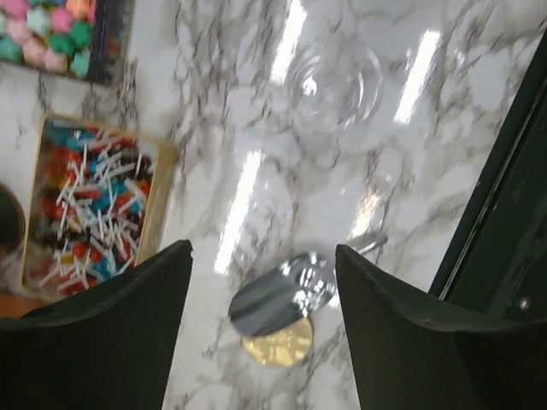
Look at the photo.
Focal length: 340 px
- Find the depth of pixel column 82, row 398. A rough figure will do.
- 7 centimeters, roughly.
- Find the depth of pixel column 426, row 158. A rough figure will do.
- 35 centimeters, roughly.
- Find the depth of pixel column 442, row 257. A rough figure will do.
- 37 centimeters, roughly.
- Find the depth of pixel column 98, row 212. A rough figure will do.
- 35 centimeters, roughly.
